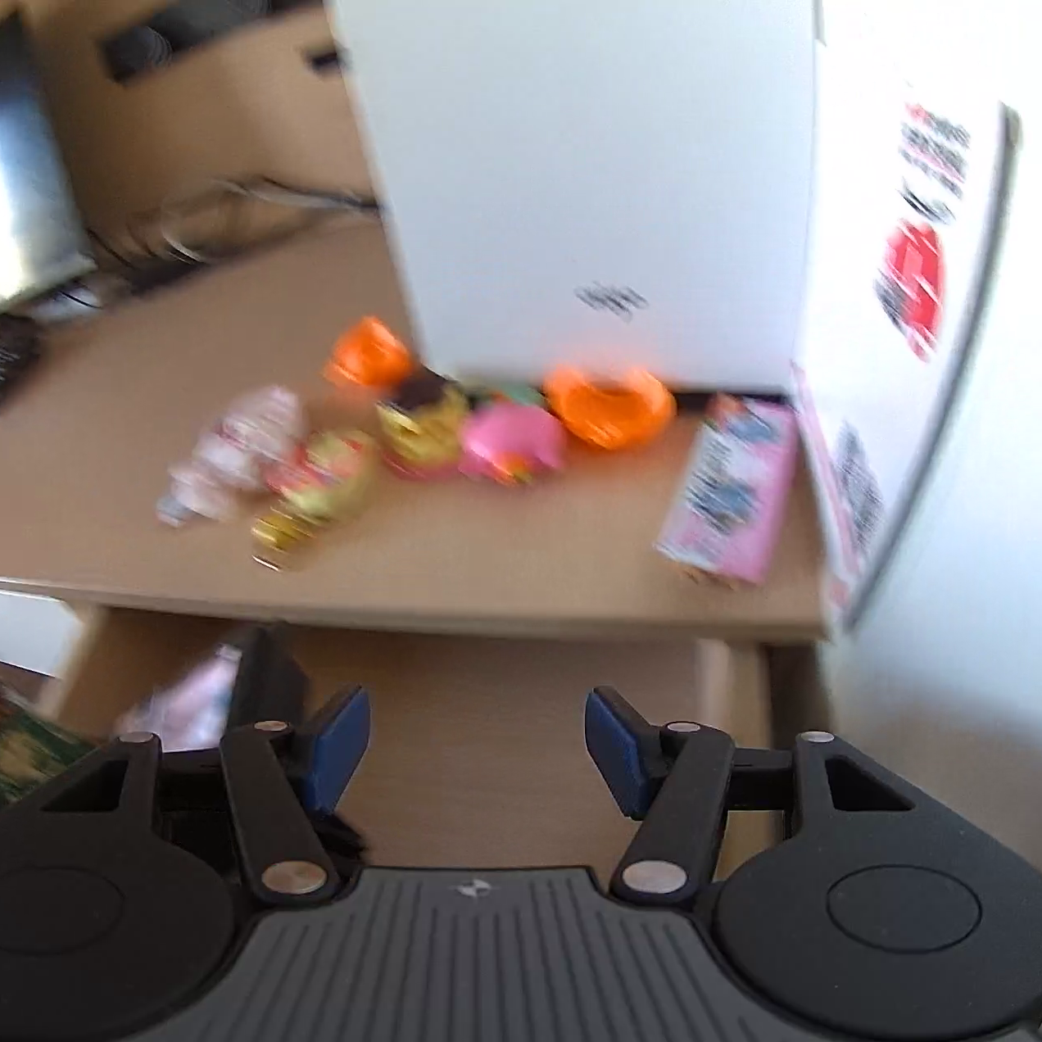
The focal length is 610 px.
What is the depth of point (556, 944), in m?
0.047
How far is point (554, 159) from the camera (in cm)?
26.8
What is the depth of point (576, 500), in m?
0.315
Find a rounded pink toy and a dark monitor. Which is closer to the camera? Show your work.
Rounded pink toy: at (510, 441), depth ≈ 32.1 cm
Dark monitor: at (15, 231), depth ≈ 61.4 cm
Depths: 32.1 < 61.4
Closer to the camera: rounded pink toy
